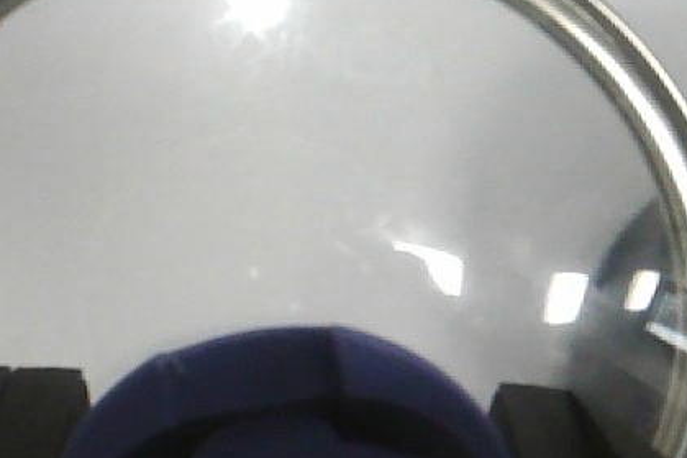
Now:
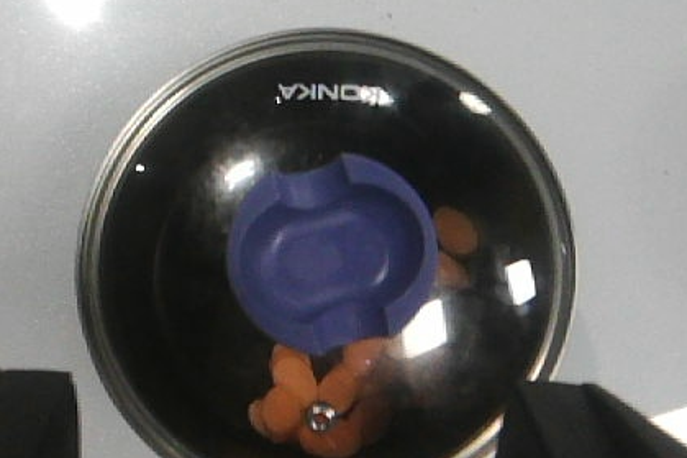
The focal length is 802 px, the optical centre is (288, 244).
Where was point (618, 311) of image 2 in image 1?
out of view
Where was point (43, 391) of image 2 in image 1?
on the gripper
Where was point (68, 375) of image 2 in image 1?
on the gripper
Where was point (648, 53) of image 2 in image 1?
out of view
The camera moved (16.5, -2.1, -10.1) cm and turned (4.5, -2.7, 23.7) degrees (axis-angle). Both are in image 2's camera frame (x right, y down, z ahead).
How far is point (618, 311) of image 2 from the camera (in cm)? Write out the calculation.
Match in image 1: out of view, so can't triangulate
Estimated depth ≈ 36.4 cm
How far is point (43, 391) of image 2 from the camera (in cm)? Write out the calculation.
Match in image 1: it moves with the camera, so can't triangulate
Estimated depth ≈ 10.1 cm
